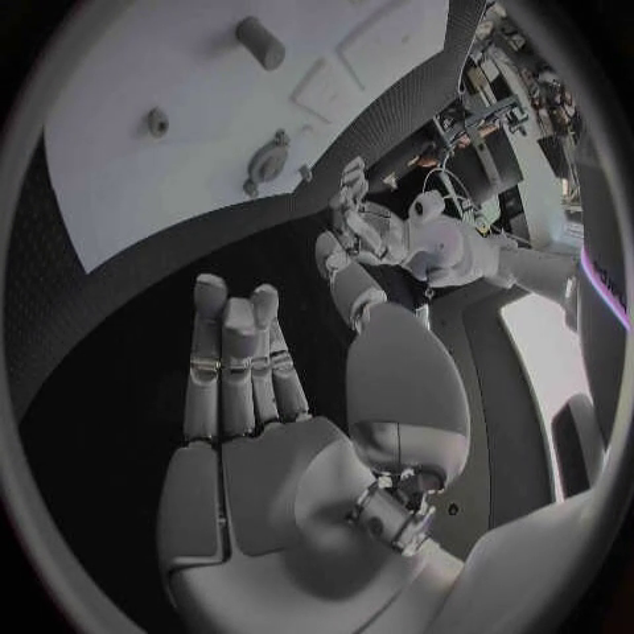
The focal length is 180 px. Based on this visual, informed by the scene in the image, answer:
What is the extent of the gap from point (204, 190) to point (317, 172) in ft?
0.937

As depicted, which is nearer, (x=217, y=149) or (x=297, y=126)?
(x=217, y=149)

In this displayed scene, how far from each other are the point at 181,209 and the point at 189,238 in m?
0.076

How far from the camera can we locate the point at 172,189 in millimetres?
133

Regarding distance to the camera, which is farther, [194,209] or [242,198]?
[242,198]

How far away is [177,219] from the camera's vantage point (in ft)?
0.582

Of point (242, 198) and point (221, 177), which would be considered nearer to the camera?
point (221, 177)

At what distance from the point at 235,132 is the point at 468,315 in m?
2.670

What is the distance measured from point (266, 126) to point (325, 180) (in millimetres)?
337

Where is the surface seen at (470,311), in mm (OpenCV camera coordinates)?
(2046, -55, 1747)

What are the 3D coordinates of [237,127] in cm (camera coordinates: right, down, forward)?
(-7.6, -15.3, 13.1)

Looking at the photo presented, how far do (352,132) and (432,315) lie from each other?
292.8cm

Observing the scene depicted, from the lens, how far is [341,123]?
0.234 m

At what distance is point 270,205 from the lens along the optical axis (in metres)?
0.365

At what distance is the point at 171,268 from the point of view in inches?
9.96

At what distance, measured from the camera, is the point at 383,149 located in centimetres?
47.9

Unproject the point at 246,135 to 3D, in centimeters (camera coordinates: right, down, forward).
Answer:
(-7.2, -16.0, 14.9)

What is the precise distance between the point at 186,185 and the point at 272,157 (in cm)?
11.2

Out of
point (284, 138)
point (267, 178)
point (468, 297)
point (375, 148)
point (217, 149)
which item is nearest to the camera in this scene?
point (217, 149)

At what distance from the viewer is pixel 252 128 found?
0.147 m

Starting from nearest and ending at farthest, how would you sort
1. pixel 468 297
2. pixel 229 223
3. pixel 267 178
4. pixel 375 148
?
pixel 267 178 < pixel 229 223 < pixel 375 148 < pixel 468 297

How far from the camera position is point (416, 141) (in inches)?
33.47

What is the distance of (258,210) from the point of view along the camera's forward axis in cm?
34.6
